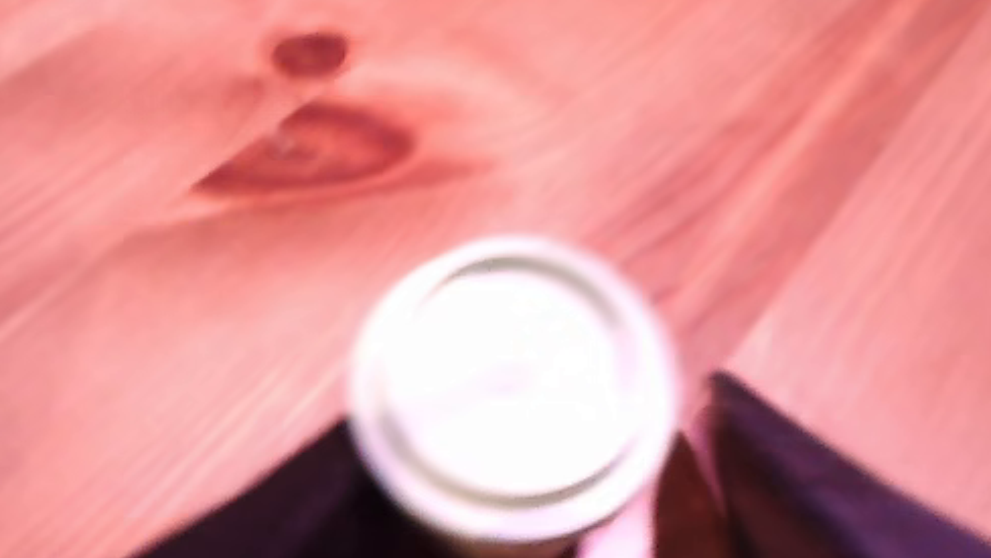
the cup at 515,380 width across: 4 centimetres
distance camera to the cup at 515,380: 10 centimetres
